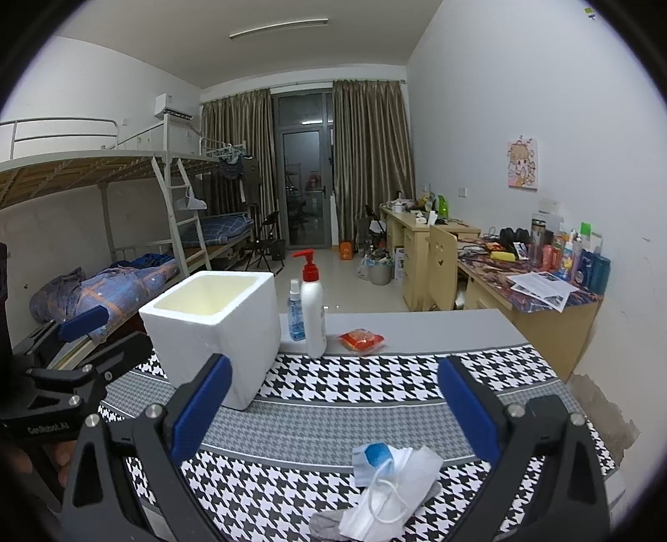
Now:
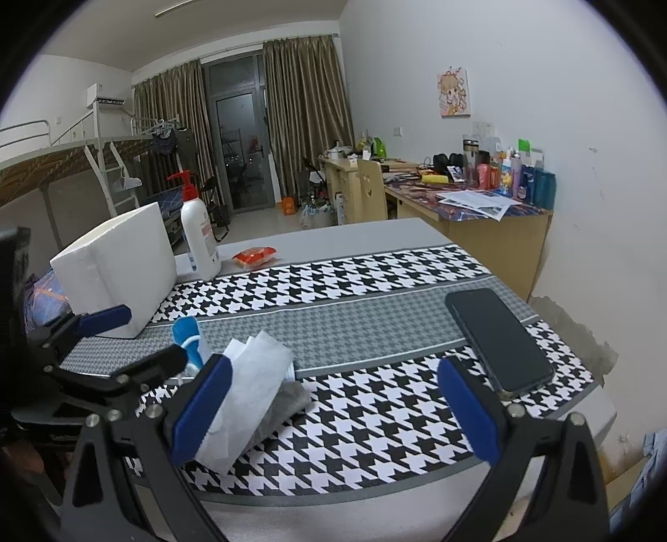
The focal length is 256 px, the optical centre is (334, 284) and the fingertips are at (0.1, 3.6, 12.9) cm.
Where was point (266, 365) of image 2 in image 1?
[429, 471]
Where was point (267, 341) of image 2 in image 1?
[428, 453]
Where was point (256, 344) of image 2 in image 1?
[419, 455]
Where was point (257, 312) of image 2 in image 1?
[378, 404]
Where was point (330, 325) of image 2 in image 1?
[445, 424]
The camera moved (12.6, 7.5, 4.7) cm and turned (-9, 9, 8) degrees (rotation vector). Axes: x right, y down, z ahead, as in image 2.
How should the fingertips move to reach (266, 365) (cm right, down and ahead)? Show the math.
Match in image 1: (429, 471)
Lens distortion: too large to triangulate
Estimated depth ≈ 17.3 cm
Right of the camera ≈ -4.9 cm
Down from the camera ≈ 5.9 cm
Offset = (right, down, depth) - fingertips = (-4.9, 5.9, 17.3) - (0.1, 3.6, 12.9) = (-5.0, 2.3, 4.4) cm
Between the fingers? no
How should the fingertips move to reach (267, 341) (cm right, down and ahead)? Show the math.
Match in image 1: (428, 453)
Lens distortion: too large to triangulate
Estimated depth ≈ 18.0 cm
Right of the camera ≈ -4.9 cm
Down from the camera ≈ 4.2 cm
Offset = (right, down, depth) - fingertips = (-4.9, 4.2, 18.0) - (0.1, 3.6, 12.9) = (-5.0, 0.6, 5.1) cm
Between the fingers? no
